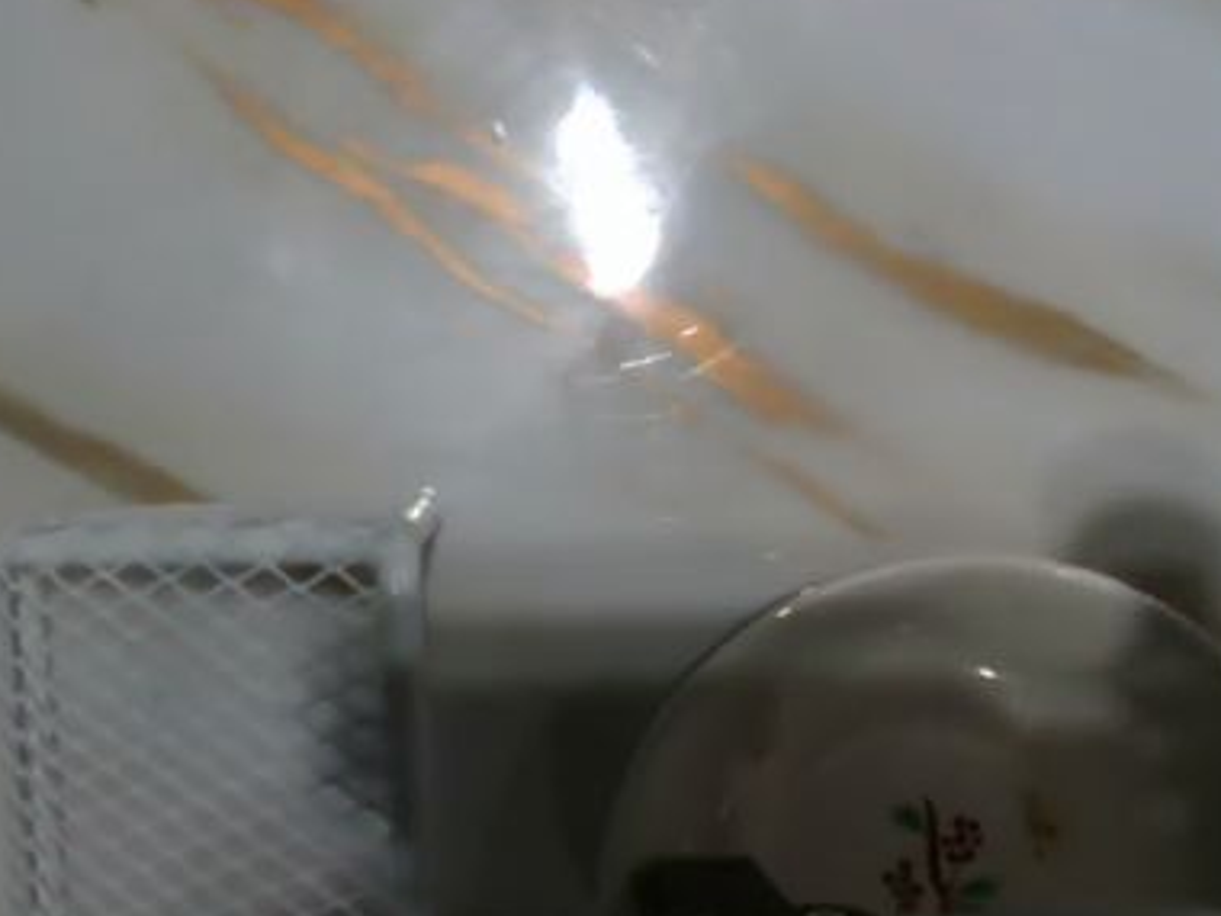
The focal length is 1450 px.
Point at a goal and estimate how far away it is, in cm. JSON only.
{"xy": [210, 795], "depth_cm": 22.4}
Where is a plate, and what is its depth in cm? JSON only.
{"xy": [968, 795], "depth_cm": 20.9}
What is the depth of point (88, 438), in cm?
22.1
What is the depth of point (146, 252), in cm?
21.8
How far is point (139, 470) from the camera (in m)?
0.22
